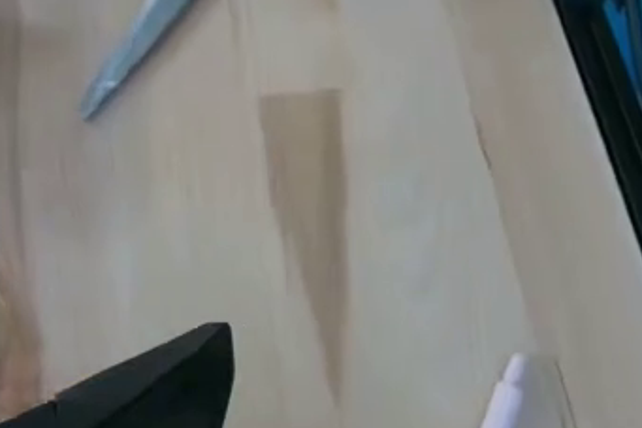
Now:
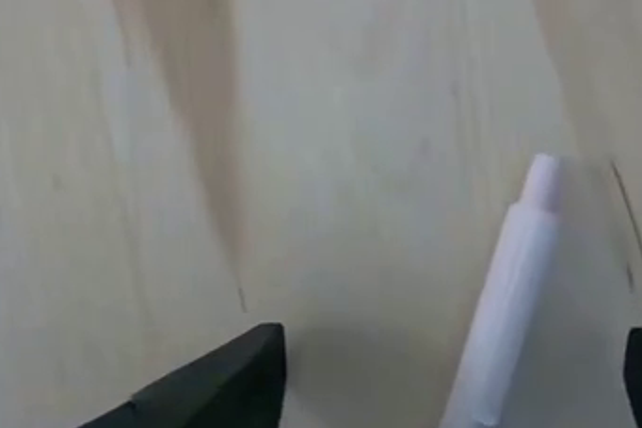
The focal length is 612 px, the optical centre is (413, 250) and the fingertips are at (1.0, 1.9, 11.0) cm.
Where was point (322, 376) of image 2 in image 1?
out of view
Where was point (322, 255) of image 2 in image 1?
[387, 409]
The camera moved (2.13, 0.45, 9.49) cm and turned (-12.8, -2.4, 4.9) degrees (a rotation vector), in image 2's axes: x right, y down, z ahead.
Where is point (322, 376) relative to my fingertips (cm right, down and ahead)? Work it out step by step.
Match in image 1: out of view, so can't triangulate
Depth ≈ 12.2 cm
Right of the camera = (x - centre x) × depth / focal length = (322 - 413) × 12.2 / 612 = -1.8 cm
Down from the camera = (y - centre y) × depth / focal length = (376 - 250) × 12.2 / 612 = 2.5 cm
Offset = (right, down, depth) - fingertips = (-1.8, 2.5, 12.2) - (1.0, 1.9, 11.0) = (-2.8, 0.6, 1.2) cm
Between the fingers? maybe
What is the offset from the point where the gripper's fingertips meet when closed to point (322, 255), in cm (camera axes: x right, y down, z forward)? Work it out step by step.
Match in image 1: (387, 409)
Lens distortion: small
Without the rotation = (387, 409) rotated by (12.8, 2.4, -4.9) degrees = (421, 269)
Disparity in x = 421 - 322 = 99 px
Pixels from centre = 421 - 413 = 8 px
Depth = (focal length × move right - pixels from centre × move ahead) / disparity = (612 × 2.13 - 8 × 9.49) / 99 = (1303.56 - 75.92) / 99 = 1227.64 / 99 = 12.4 cm
Right of the camera = (x - centre x) × depth / focal length = (322 - 413) × 12.4 / 612 = -1.8 cm
Down from the camera = (y - centre y) × depth / focal length = (255 - 250) × 12.4 / 612 = 0.1 cm
Offset = (right, down, depth) - fingertips = (-1.8, 0.1, 12.4) - (1.0, 1.9, 11.0) = (-2.8, -1.8, 1.4) cm
Between the fingers? no
